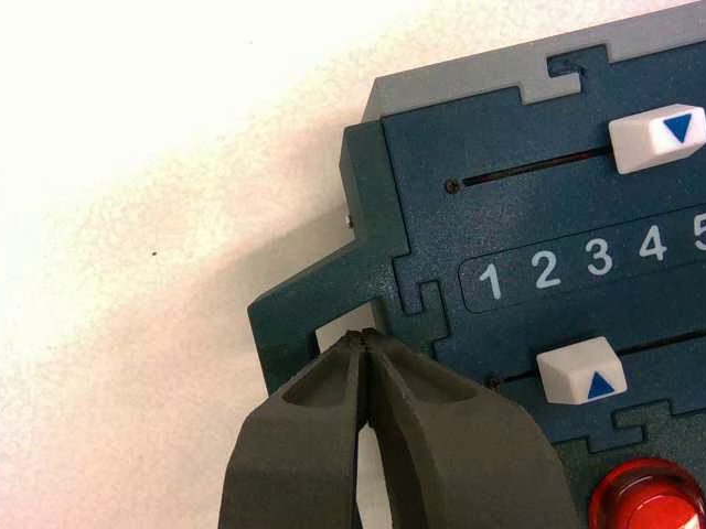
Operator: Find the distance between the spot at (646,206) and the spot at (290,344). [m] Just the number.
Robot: 0.108
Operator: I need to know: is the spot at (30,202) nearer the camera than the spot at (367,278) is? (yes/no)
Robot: no
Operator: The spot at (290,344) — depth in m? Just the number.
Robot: 0.137
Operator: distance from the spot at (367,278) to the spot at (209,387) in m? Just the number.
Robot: 0.108
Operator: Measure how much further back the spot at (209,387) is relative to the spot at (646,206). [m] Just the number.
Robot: 0.067
